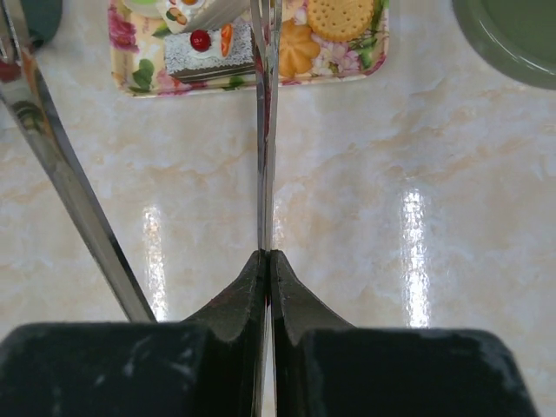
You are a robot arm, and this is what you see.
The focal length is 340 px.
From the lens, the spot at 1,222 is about 30.8 cm away.
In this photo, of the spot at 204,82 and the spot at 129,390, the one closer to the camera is the spot at 129,390.
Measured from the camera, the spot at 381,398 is 3.0 cm away.
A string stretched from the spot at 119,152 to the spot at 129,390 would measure 29.3 cm.
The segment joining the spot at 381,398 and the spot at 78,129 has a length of 33.2 cm.
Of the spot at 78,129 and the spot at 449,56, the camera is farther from the spot at 78,129.
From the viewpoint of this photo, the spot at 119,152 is 28.8 cm away.
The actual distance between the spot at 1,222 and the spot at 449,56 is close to 40.3 cm.
